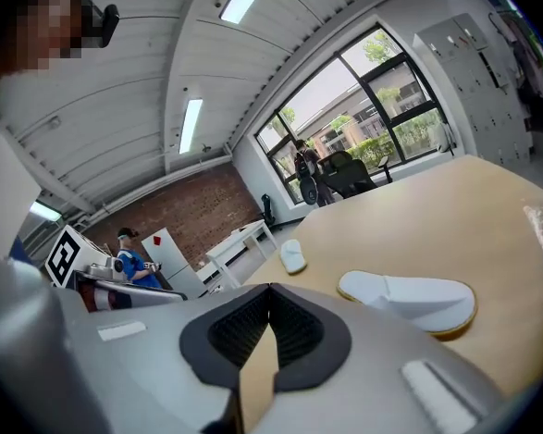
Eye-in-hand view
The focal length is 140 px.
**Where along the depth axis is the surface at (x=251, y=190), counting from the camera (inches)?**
Close to 160.2 in.

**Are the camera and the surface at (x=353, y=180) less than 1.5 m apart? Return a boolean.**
True

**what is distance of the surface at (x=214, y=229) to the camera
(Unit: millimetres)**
It's roughly 3302 mm from the lens.

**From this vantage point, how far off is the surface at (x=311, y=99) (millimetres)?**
I'd estimate 2089 mm.

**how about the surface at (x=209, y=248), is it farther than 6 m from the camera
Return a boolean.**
False

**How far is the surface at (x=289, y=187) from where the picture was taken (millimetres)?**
Depth: 3461 mm.

